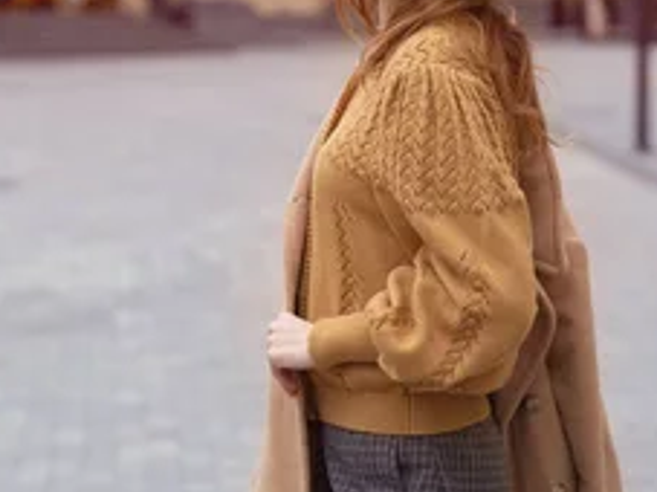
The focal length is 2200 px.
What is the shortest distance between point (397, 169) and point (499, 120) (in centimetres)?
18

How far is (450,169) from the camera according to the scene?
293cm

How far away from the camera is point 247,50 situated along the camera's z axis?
3893 cm

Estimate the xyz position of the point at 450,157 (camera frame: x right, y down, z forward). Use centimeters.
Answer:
(16, -12, 293)

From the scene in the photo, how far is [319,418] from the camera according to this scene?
10.5ft

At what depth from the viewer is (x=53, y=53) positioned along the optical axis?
36.6 meters

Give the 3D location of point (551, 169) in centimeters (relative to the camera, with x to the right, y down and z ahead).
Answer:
(32, -11, 318)

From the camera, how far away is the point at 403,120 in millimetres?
2956

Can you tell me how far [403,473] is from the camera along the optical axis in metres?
3.10

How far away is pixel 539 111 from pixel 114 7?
3714cm

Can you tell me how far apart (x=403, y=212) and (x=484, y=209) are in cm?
11

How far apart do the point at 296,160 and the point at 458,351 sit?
15.7 metres

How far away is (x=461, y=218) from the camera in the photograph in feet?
9.63

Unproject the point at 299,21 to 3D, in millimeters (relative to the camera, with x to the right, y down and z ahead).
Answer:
(-579, -4483, 43880)

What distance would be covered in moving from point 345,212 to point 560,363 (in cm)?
41

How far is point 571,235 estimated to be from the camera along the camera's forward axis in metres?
3.24

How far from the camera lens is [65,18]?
3753 cm

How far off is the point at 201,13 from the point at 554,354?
130 feet
